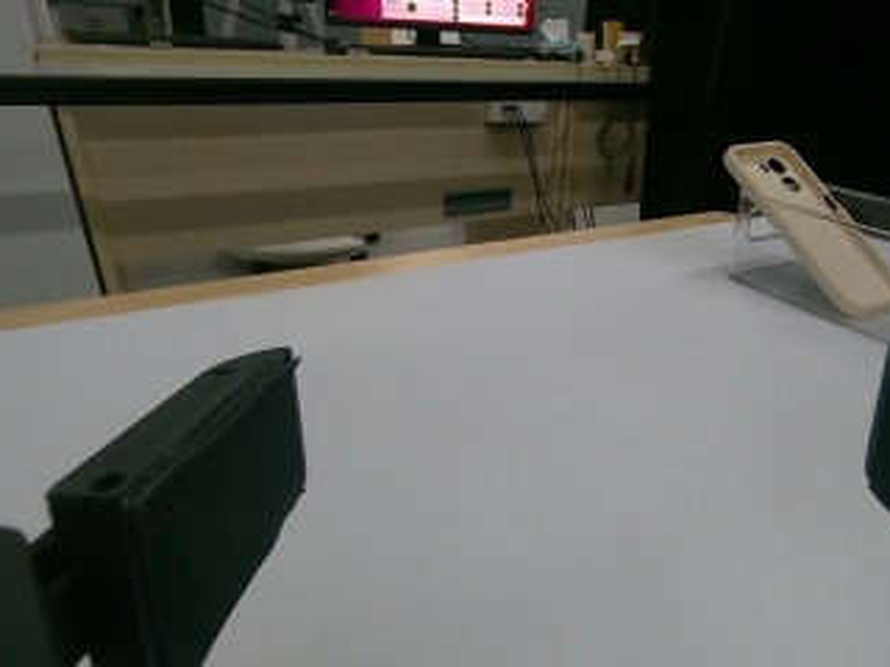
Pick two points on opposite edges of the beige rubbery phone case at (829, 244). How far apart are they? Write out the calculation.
Physical span ≈ 16.6 cm
Edges: (749, 146), (881, 308)
Apparent span = sqrt((881 - 749)^2 + (308 - 146)^2) = 209 px
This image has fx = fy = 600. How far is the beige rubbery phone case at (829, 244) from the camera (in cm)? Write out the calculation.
Depth = focal length * physical span / apparent span = 600 * 16.6 / 209 = 47.7 cm
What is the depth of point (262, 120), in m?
1.316
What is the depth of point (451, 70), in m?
1.430
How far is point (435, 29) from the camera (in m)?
1.755
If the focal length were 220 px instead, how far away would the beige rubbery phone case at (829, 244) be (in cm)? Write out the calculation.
Depth = focal length * physical span / apparent span = 220 * 16.6 / 209 = 17.5 cm
